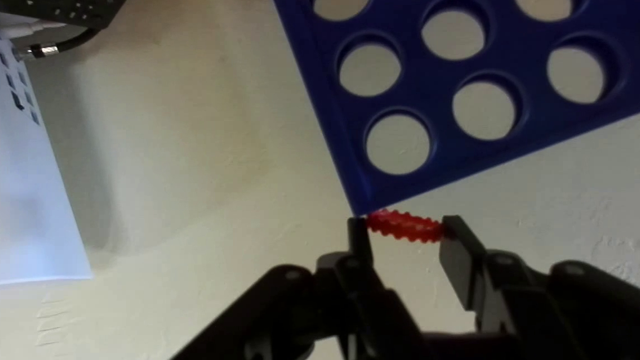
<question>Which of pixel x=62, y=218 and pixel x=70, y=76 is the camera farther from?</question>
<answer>Pixel x=70, y=76.</answer>
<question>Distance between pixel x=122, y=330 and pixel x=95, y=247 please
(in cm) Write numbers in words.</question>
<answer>Eight centimetres.</answer>
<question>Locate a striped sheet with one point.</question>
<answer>Striped sheet not found.</answer>
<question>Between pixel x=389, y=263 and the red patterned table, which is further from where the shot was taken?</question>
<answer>No red patterned table visible.</answer>
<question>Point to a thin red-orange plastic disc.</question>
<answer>x=404, y=226</answer>
